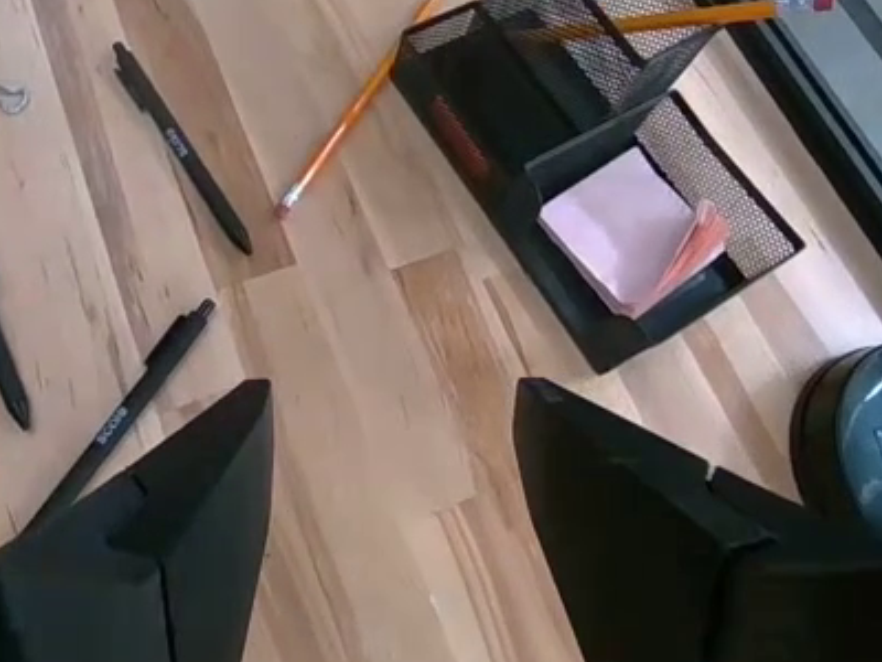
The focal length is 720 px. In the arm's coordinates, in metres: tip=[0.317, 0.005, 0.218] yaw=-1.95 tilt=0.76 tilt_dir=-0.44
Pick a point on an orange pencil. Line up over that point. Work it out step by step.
Orange pencil: at (678, 18)
Spot straight below the gripper: (331, 521)
Gap right in the picture ≈ 0.146 m
Gap up in the picture ≈ 0.204 m
Picture right, in the arm's axes = (cos(yaw), sin(yaw)) = (cos(-1.95), sin(-1.95)) = (-0.370, -0.929)
Picture up, in the arm's axes = (-sin(yaw), cos(yaw)) = (0.929, -0.370)
Move = gap right × picture right + gap up × picture up = 0.146 × (-0.370, -0.929) + 0.204 × (0.929, -0.370) = (0.135, -0.211) m
New position = tip + move = (0.317, 0.005) + (0.135, -0.211) = (0.452, -0.206) m
Length of the move = √(0.135² + (-0.211)²) = 0.250 m
Lined up already (within 0.02 m)? 0.250 ≥ 0.02, so no
